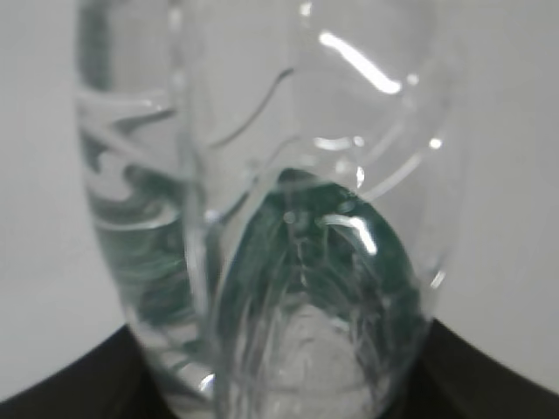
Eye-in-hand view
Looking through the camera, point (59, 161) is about 25.7 centimeters away.
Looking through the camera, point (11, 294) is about 23.4 centimeters away.
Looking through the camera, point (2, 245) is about 22.6 centimeters away.
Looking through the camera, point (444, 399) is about 6.3 centimeters away.
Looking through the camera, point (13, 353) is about 23.8 centimeters away.
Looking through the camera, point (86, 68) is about 27.7 centimeters away.
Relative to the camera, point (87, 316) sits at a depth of 29.0 centimeters.
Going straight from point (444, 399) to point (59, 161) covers 25.4 centimeters.
